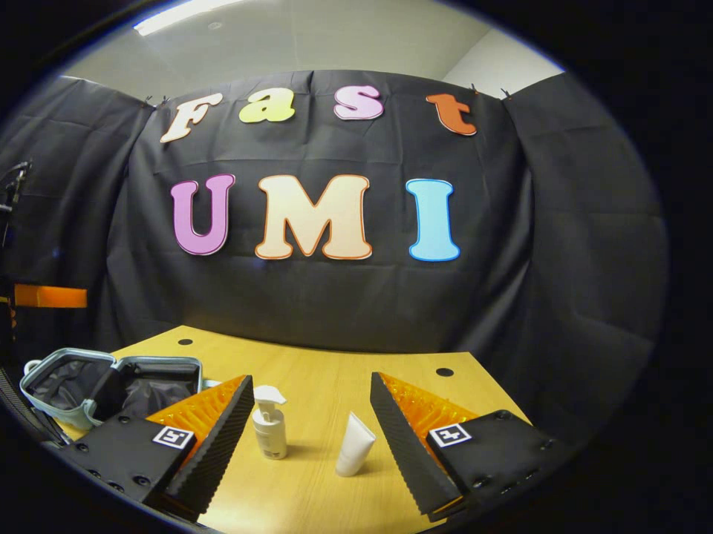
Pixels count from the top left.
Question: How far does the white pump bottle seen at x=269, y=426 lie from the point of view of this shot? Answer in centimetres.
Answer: 25.9 centimetres

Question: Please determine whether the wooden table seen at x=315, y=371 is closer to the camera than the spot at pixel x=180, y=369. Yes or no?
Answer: no

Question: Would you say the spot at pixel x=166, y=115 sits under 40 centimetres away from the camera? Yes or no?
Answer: no

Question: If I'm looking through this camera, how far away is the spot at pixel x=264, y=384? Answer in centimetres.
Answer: 53.6 centimetres

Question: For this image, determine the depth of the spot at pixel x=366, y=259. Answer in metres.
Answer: 0.768 metres

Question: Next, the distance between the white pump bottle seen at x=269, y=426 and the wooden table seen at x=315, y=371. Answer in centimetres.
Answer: 39.9 centimetres

